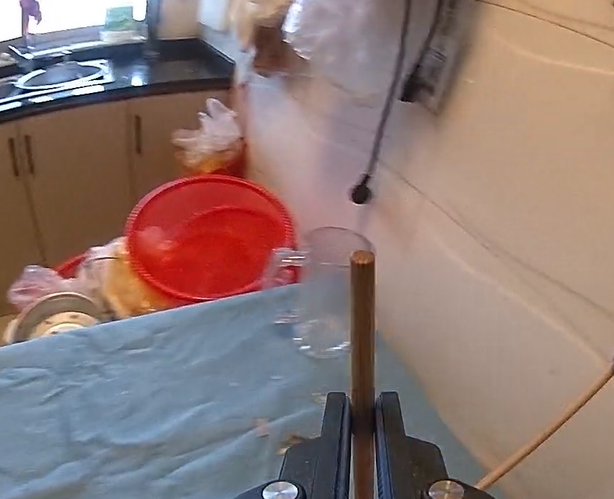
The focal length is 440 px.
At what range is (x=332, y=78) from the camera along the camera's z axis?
62.4 cm

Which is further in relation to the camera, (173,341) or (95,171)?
(95,171)

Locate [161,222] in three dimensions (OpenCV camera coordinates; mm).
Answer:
(-321, -63, 936)

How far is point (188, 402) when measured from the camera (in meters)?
0.47

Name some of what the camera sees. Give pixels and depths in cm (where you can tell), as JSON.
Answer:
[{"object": "blue-cloth table", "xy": [81, 438], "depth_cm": 40.2}, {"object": "brown chopstick", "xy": [362, 331]}, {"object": "red basket", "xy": [210, 245], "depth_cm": 96.5}]

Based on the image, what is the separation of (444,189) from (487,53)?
20.2 centimetres

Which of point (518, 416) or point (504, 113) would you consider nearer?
point (504, 113)

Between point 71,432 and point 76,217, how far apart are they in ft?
3.71

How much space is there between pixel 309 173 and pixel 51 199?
91.3 cm

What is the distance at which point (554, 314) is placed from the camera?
17.64 inches

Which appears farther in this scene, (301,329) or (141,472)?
(301,329)

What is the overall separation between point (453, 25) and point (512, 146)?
18.9cm

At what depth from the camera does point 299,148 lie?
0.98 m

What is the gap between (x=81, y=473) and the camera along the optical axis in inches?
14.51

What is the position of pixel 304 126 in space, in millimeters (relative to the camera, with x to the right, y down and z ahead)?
(-9, -271, 941)

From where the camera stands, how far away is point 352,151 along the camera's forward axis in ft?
2.58

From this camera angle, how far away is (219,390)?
487mm

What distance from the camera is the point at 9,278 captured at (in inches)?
52.65
